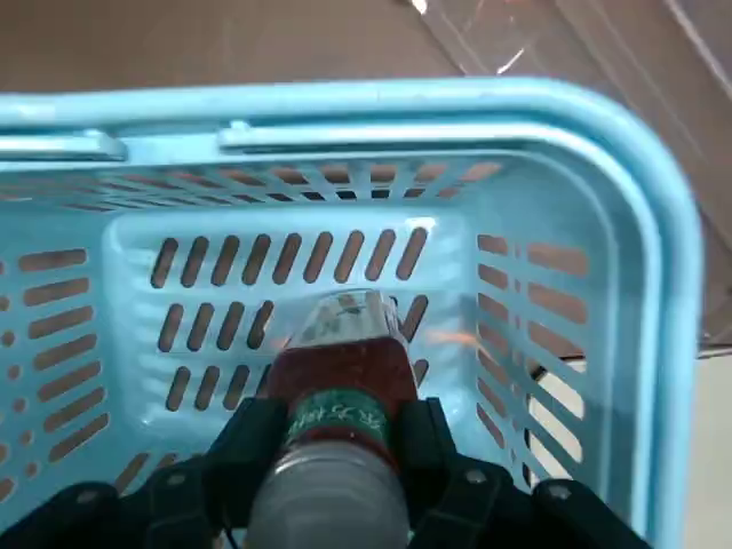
Calculate the distance from pixel (x=583, y=52) to pixel (x=80, y=450). (Unit: cm)
roughly 41.8 cm
Let me know the depth of pixel (x=543, y=86). (Unit: cm)
roughly 12.6 cm
How do pixel (x=501, y=173) and pixel (x=583, y=52) compare, which is closer to the camera?
pixel (x=501, y=173)
What's the distance from my viewpoint to the light blue basket at (x=166, y=264)? (Unit: cm)
roughly 31.2 cm
What is the distance between the camera and pixel (x=231, y=383)? (Unit: cm)
roughly 32.5 cm
i need the depth for pixel (x=80, y=450)
(Unit: cm)
roughly 27.9 cm
